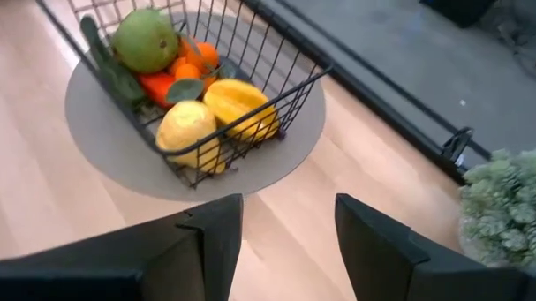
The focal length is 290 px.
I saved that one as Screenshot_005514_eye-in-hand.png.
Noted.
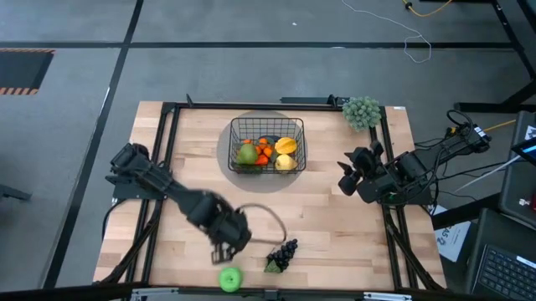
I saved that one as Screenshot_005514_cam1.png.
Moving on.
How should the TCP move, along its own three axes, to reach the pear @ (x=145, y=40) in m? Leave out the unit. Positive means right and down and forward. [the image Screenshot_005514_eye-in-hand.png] -0.153, -0.068, 0.281
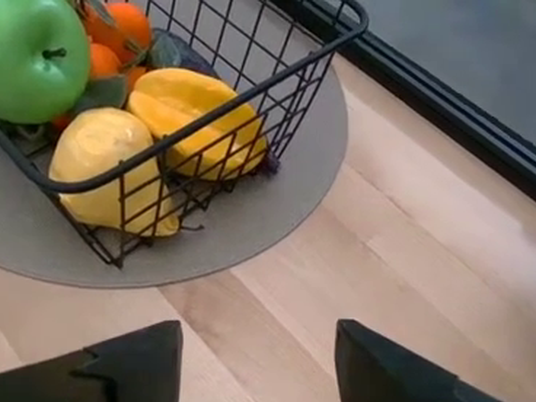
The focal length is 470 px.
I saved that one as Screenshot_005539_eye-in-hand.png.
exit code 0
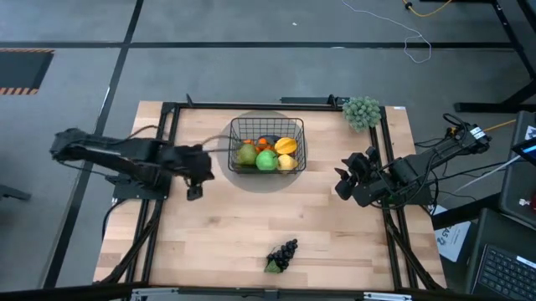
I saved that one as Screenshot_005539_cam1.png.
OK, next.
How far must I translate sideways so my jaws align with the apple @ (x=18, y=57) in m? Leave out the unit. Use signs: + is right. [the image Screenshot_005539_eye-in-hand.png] -0.125
